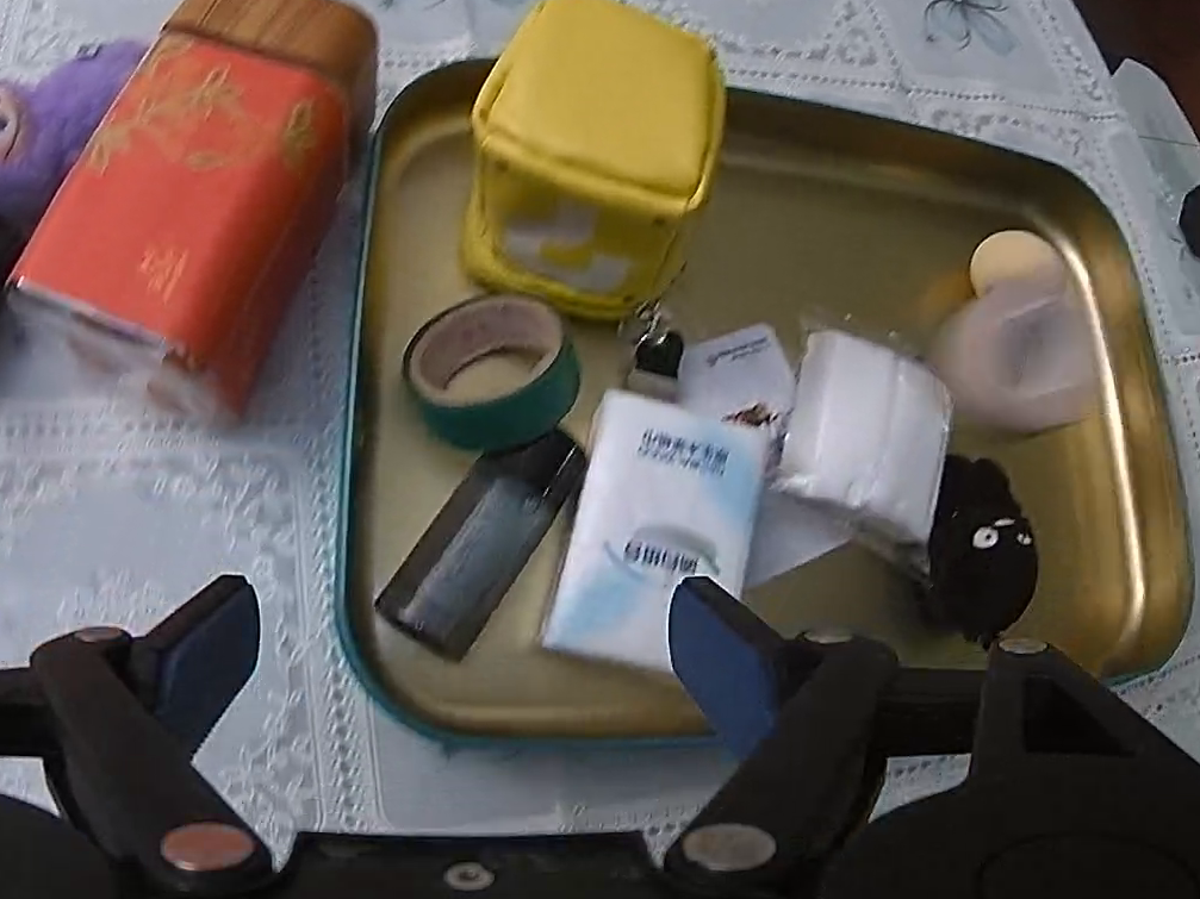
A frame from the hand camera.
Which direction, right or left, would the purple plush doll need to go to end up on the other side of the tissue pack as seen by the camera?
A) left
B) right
B)
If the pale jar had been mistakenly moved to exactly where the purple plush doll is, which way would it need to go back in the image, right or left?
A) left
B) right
B)
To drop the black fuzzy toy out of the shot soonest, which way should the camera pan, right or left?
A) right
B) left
B)
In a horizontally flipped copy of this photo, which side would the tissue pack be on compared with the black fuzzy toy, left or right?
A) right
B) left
A)
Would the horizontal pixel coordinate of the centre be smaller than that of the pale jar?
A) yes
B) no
A)
